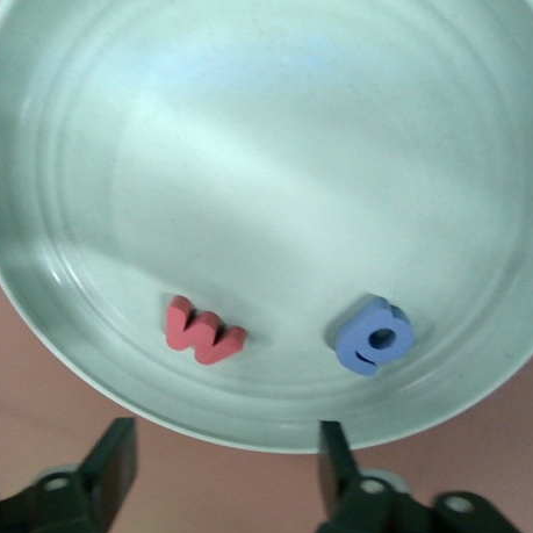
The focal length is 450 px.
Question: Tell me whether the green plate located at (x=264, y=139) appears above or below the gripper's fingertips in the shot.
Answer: Above.

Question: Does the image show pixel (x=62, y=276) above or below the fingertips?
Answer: Above.

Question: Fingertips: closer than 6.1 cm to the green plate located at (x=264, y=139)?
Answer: No.

